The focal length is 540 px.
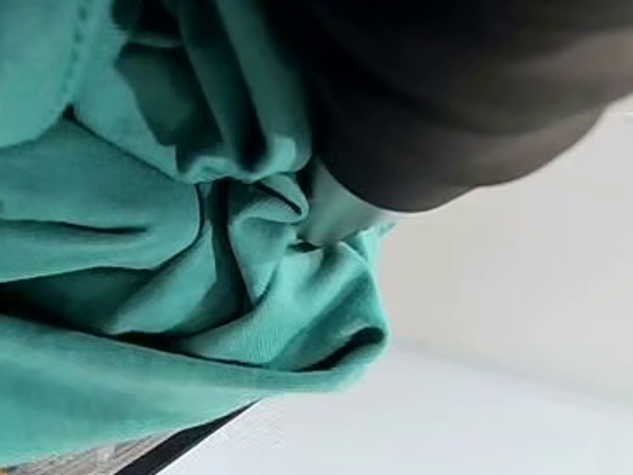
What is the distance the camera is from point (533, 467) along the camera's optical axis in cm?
95.3

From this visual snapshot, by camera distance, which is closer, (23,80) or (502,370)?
(23,80)

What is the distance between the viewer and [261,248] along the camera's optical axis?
0.097 m

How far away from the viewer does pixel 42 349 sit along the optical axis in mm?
87

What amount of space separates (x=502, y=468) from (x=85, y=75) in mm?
1024

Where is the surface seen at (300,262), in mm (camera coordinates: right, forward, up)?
(-3, 105, -5)

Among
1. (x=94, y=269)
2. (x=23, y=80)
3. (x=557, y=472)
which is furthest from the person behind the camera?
(x=557, y=472)

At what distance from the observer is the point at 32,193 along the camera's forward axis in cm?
7.6

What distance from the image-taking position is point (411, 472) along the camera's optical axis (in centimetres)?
96.0

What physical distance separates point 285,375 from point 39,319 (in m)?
0.045

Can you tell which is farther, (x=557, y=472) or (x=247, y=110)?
(x=557, y=472)

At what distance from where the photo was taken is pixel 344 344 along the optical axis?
0.111 meters

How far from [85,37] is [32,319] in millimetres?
50

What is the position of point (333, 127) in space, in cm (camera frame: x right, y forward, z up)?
(0.2, 8.3, 1.7)

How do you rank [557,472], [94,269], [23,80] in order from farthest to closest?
[557,472]
[94,269]
[23,80]

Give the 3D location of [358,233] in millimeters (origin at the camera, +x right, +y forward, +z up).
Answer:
(8, 108, 1)

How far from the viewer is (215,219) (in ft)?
0.306

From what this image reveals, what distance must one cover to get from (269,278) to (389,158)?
0.032m

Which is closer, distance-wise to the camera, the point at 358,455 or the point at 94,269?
the point at 94,269

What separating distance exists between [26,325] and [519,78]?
0.083m

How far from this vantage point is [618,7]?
2.54 inches

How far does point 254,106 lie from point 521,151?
3.9 centimetres

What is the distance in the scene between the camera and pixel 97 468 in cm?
109.3
